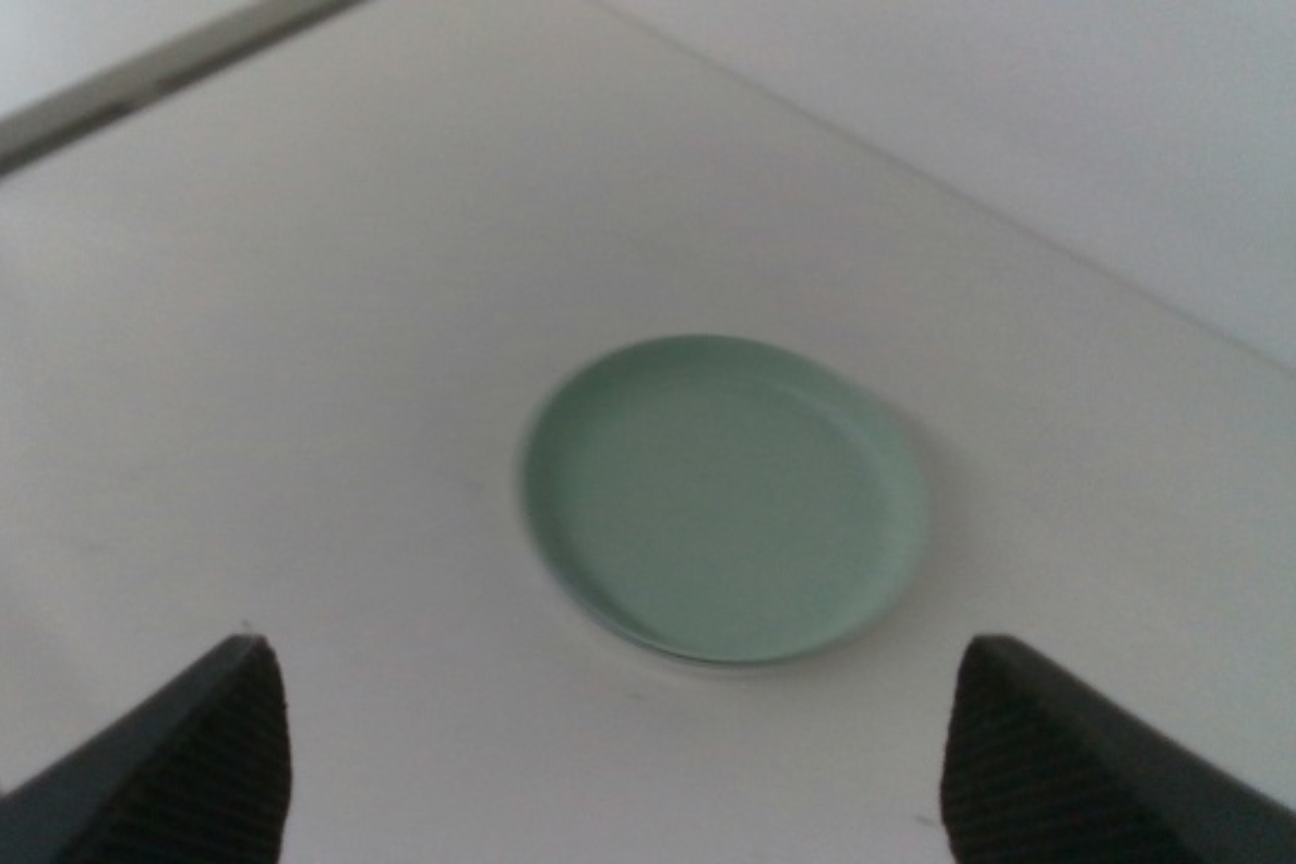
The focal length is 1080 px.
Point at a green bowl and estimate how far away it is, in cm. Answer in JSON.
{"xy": [728, 500], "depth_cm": 51.4}
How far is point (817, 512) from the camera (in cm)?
50.9
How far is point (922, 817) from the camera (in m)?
0.43
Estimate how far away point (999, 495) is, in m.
0.52
